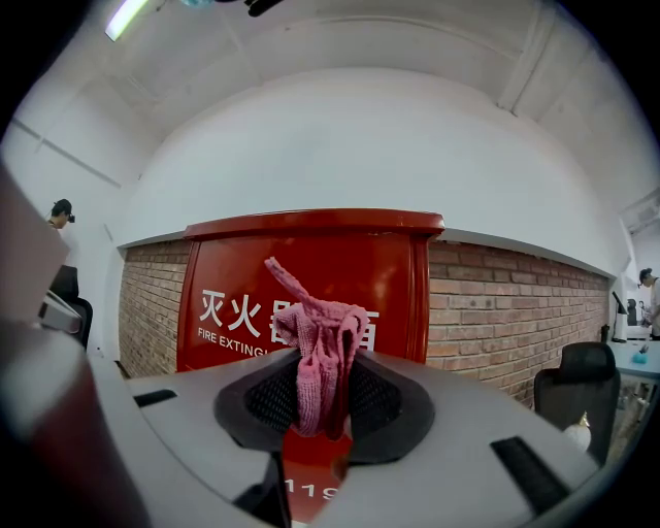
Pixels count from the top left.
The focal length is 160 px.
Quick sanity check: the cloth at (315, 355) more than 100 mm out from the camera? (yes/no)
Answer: no
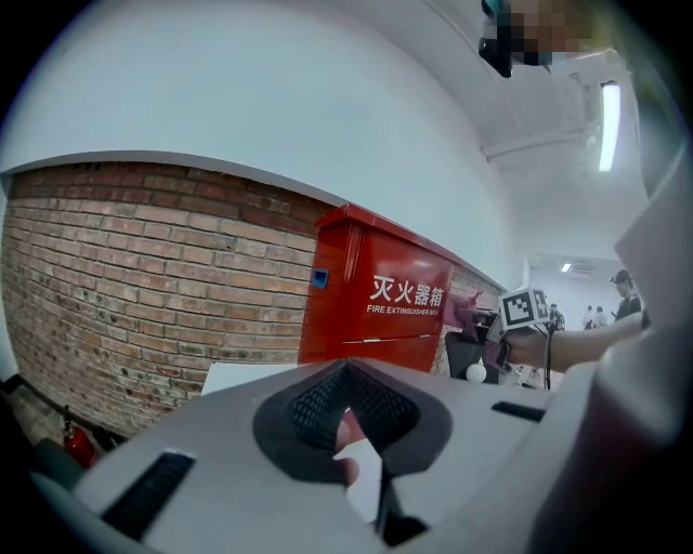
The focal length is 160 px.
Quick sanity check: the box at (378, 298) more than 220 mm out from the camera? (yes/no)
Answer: yes
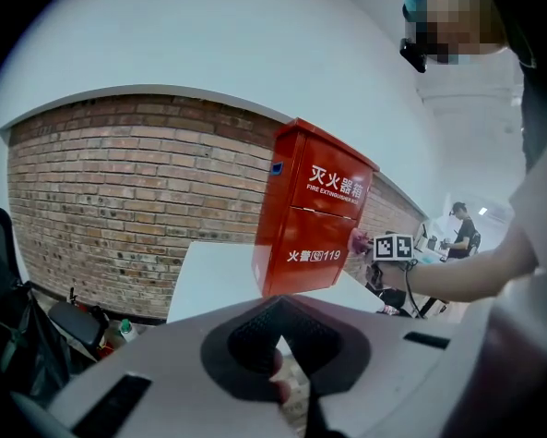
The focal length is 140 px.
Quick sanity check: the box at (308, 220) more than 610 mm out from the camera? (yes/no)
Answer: no
